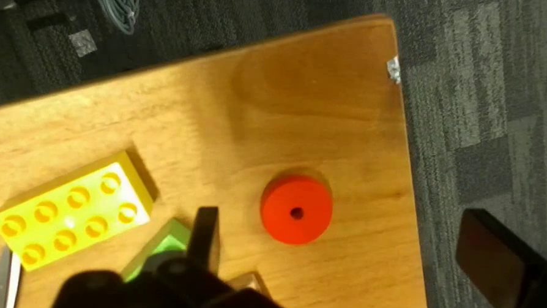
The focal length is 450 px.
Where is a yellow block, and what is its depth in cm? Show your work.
Position in the image: (71, 211)
Endpoints: (4, 242), (144, 182)
Size in the image = sqrt((144 - 4)^2 + (242 - 182)^2) = 152 px
Physical size ≈ 6.7 cm
Distance = focal length * physical size / size in the image = 450 * 6.7 / 152 = 19.8 cm
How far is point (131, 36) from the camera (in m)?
1.037
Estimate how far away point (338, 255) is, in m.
0.246
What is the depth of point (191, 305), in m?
0.099
